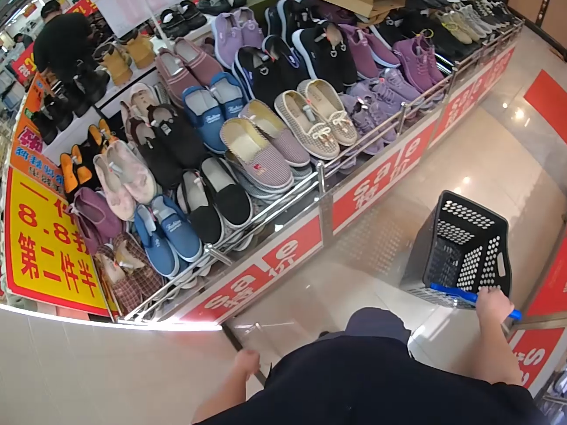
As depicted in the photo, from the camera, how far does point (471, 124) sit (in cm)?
172.5

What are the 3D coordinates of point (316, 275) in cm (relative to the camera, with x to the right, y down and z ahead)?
(17.8, 34.0, 143.6)

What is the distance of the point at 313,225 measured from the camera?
1023 mm

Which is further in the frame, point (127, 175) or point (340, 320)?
point (340, 320)

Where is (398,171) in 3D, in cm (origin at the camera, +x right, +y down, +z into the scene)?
(56.8, -20.5, 124.2)

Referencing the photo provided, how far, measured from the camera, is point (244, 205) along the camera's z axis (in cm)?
72.0

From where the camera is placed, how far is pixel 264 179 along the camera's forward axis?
0.687 metres

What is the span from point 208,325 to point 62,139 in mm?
1032

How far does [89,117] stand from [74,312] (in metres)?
0.703

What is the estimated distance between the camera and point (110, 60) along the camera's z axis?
69.2 centimetres

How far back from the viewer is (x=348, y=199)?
3.379 feet

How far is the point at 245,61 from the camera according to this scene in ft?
2.307

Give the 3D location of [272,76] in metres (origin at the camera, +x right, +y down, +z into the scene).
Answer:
(-0.031, -0.393, 0.706)

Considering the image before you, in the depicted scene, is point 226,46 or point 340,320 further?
point 340,320

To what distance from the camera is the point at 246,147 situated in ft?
2.272

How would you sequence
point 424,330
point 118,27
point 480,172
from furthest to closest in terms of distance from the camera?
point 424,330 → point 480,172 → point 118,27

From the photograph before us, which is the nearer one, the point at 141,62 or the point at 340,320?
the point at 141,62

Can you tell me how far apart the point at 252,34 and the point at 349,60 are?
0.342 meters

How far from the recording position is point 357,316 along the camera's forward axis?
2.739 feet

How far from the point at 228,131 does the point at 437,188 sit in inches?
67.14

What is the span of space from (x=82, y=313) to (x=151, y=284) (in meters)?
0.238

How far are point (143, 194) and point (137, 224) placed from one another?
0.092 meters

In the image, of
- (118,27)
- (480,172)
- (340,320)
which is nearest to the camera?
(118,27)
